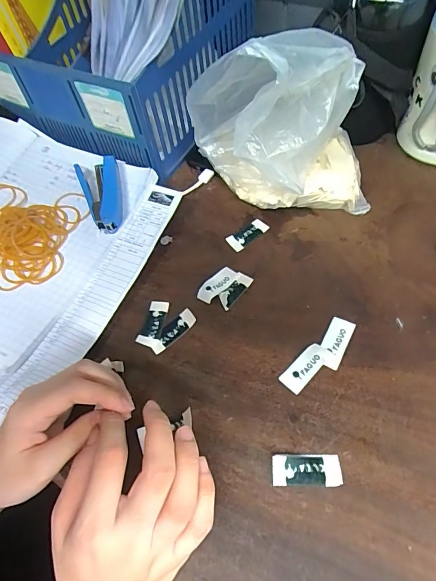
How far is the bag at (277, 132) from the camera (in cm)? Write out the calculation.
Endpoints: (279, 32), (277, 209)
Actual size ≈ 15.8 cm
Size in the image = sqrt((279 - 277)^2 + (209 - 32)^2) = 177 px
Focal length ≈ 390 px
Depth = focal length * actual size / size in the image = 390 * 15.8 / 177 = 34.8 cm
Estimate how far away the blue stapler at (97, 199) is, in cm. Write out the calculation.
Endpoints: (95, 165), (113, 233)
Actual size ≈ 7.5 cm
Size in the image = sqrt((113 - 95)^2 + (233 - 165)^2) = 70 px
Depth = focal length * actual size / size in the image = 390 * 7.5 / 70 = 41.8 cm
